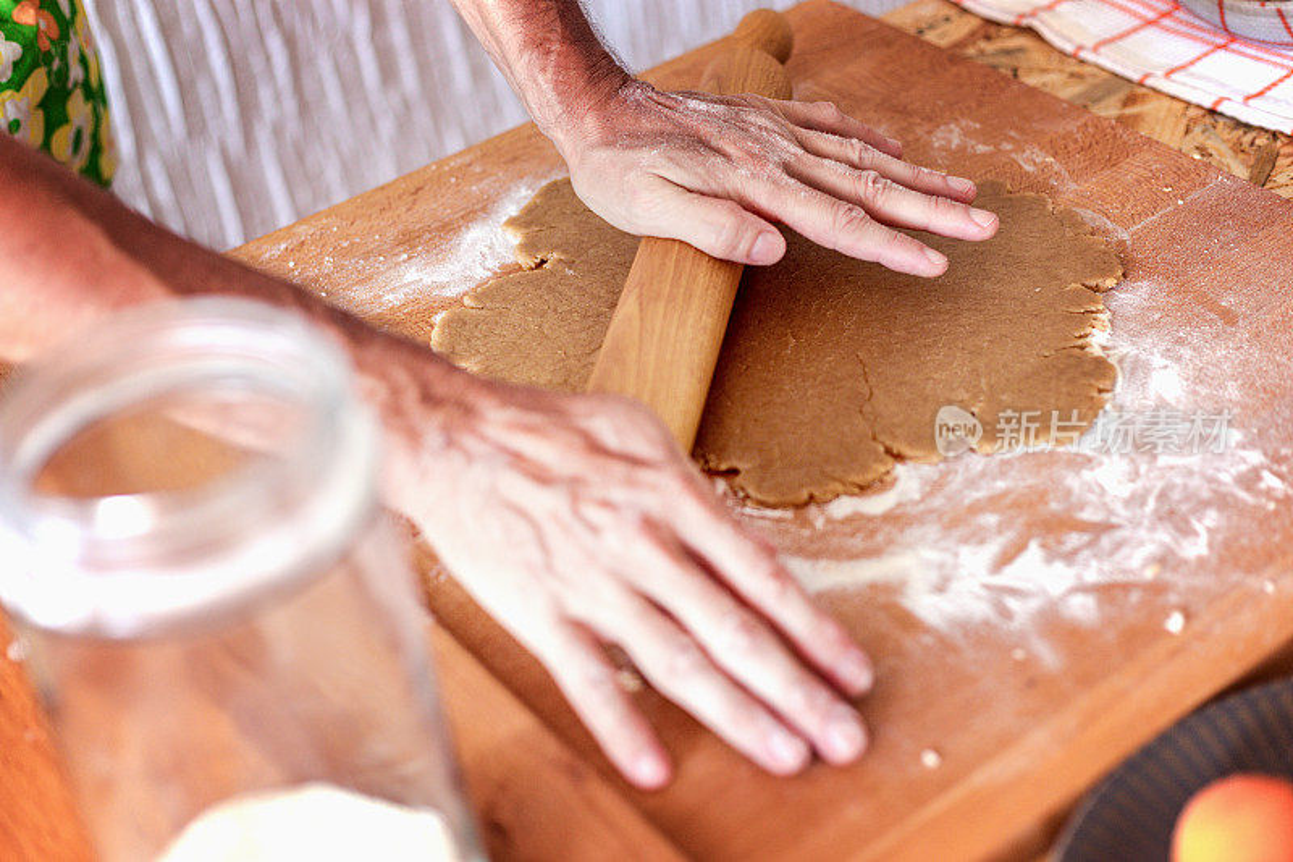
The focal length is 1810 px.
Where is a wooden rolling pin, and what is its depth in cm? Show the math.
Pixel: (686, 275)
Endpoints: (647, 405), (766, 10)
Apparent size = sqrt((766 - 647)^2 + (405 - 10)^2) = 413 px
Actual size ≈ 20.0 cm
Depth = focal length * actual size / apparent size = 1810 * 20.0 / 413 = 87.7 cm
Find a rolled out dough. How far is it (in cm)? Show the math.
Pixel: (825, 340)
Endpoints: (437, 330), (1111, 364)
Apparent size = sqrt((1111 - 437)^2 + (364 - 330)^2) = 675 px
Actual size ≈ 33.8 cm
Depth = focal length * actual size / apparent size = 1810 * 33.8 / 675 = 90.6 cm
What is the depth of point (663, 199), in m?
0.939
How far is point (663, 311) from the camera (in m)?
0.879
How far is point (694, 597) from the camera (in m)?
0.692
